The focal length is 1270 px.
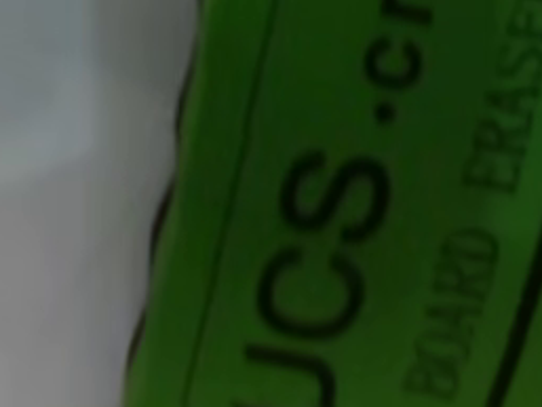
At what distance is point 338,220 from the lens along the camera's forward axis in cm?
15.6

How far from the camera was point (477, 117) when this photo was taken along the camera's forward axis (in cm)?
15.2

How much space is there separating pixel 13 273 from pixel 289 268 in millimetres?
45

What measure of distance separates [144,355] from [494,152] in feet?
0.17

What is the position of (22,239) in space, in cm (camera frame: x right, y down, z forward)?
(-3.5, 0.5, 17.9)

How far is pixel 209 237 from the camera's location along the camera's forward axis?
6.16 inches

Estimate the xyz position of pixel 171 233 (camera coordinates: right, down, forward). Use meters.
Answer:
(-0.012, 0.004, 0.158)

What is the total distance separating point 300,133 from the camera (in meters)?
0.15

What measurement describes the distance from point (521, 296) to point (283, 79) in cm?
4.1

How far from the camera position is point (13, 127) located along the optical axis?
0.17m

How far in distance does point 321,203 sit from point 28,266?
0.160 feet

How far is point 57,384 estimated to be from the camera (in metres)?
0.19

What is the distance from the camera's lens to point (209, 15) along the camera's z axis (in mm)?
147

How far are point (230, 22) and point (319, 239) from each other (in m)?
0.03

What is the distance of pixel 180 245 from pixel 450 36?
0.135ft

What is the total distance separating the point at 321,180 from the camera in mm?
154

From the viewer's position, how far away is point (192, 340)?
0.531ft

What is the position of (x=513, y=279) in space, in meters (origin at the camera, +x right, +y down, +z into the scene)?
(0.030, 0.009, 0.161)
